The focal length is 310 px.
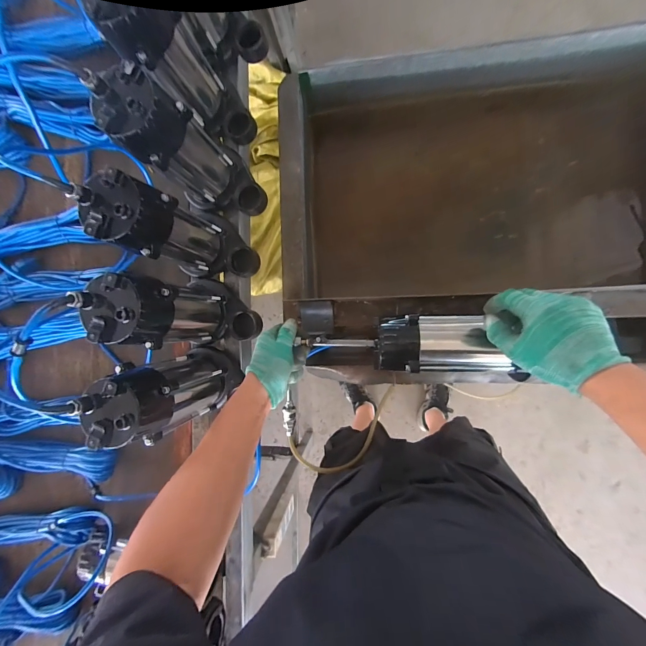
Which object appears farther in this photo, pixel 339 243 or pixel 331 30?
pixel 331 30

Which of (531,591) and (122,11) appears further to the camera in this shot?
(122,11)

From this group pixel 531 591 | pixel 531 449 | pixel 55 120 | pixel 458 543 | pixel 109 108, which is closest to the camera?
pixel 531 591

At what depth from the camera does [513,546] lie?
27.7 centimetres

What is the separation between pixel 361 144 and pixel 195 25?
1.251 feet

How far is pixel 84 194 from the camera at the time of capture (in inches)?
14.27

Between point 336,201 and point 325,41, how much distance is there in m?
1.00

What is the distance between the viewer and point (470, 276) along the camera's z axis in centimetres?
75.5

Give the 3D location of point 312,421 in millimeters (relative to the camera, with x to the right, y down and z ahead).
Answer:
(-45, 435, 1357)

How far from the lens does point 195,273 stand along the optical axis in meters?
0.57

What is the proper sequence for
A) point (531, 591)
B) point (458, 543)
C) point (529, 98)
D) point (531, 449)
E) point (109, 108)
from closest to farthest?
point (531, 591) → point (458, 543) → point (109, 108) → point (529, 98) → point (531, 449)

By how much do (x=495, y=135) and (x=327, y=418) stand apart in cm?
112.3

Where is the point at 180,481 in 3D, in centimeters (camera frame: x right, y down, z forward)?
(-16.0, 17.7, 34.5)

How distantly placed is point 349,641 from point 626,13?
6.297ft

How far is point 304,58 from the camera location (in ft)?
4.36

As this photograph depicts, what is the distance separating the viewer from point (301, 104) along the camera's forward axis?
1.922 feet

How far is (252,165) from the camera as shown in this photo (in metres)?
1.24

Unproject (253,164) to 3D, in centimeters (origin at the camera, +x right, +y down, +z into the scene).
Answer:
(-28.2, -64.4, 124.8)

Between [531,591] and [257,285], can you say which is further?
[257,285]

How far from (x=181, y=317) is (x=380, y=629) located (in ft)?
1.65

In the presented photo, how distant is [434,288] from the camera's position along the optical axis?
2.638 feet

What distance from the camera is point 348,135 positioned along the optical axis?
72.3cm

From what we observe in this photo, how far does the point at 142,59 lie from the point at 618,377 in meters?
0.67
